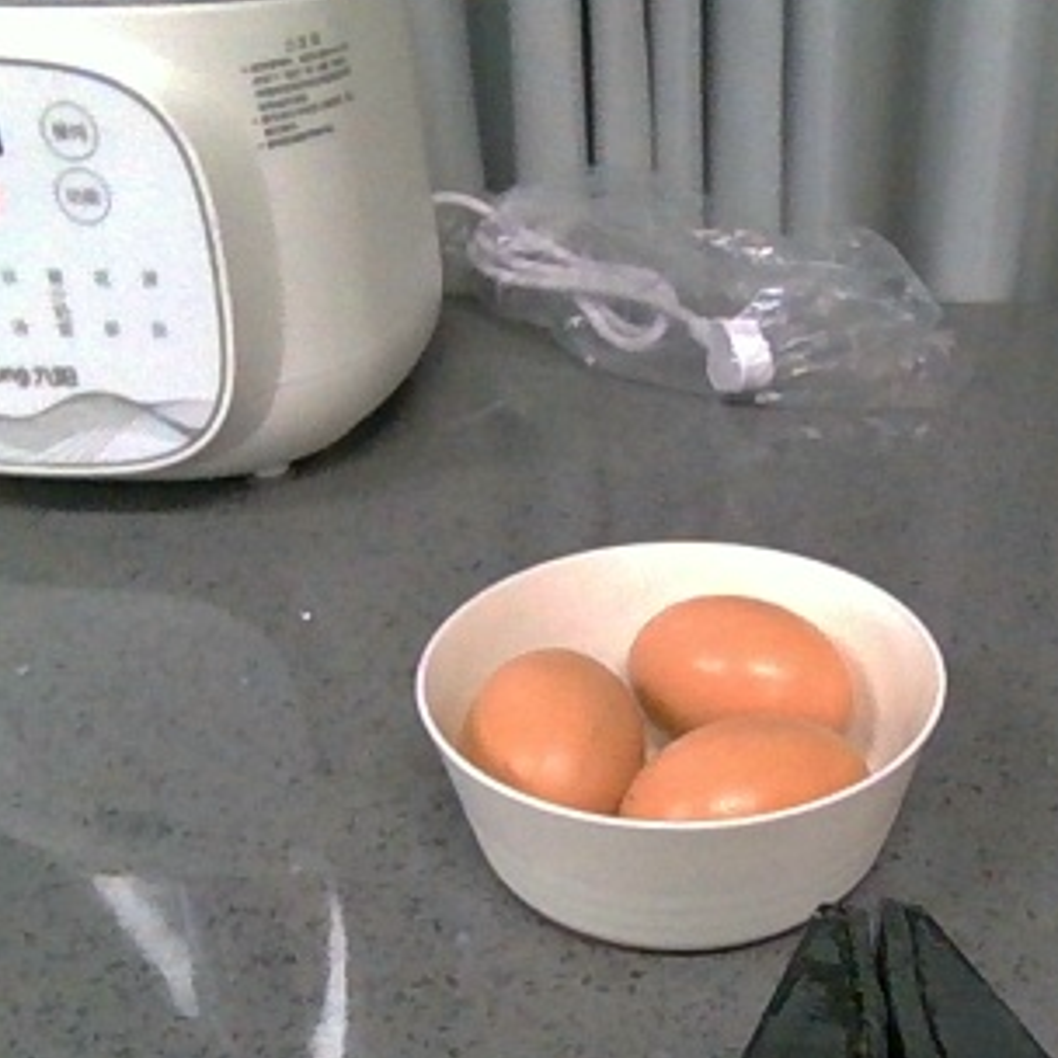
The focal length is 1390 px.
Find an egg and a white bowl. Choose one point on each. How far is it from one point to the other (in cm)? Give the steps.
Egg: pixel (746, 763), depth: about 28.8 cm
White bowl: pixel (662, 885), depth: about 27.9 cm
Offset in the image plane: about 2.9 cm
Depth offset = 28.8 - 27.9 = 0.9 cm
Distance = sqrt(offset in the image plane^2 + depth offset^2) = sqrt(2.9^2 + 0.9^2) = 3.0 cm
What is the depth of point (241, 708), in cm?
38.3
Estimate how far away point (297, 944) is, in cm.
30.4
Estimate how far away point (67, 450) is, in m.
0.460
